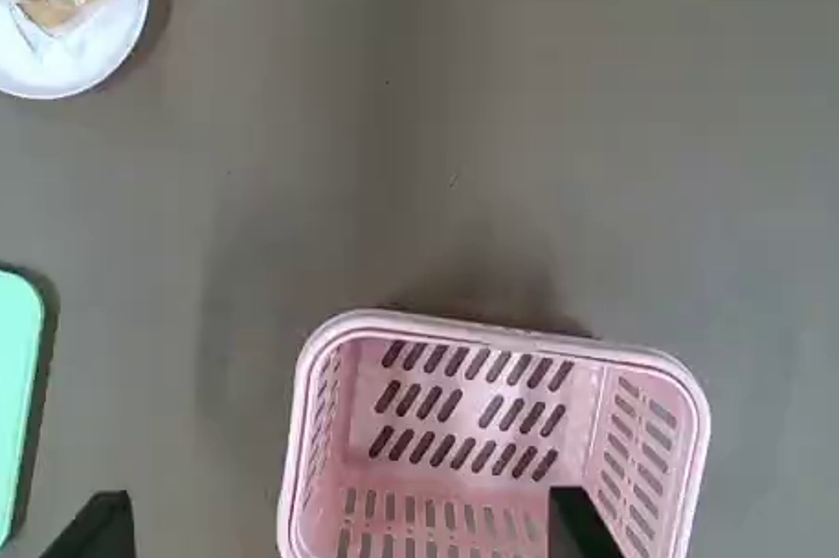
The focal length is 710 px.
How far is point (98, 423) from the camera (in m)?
0.64
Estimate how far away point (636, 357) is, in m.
0.46
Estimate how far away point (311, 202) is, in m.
0.61
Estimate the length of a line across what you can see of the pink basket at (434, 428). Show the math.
True size ≈ 27.5 cm
Opposite edges: (289, 446), (695, 503)
Size in the image = sqrt((695 - 289)^2 + (503 - 446)^2) = 410 px
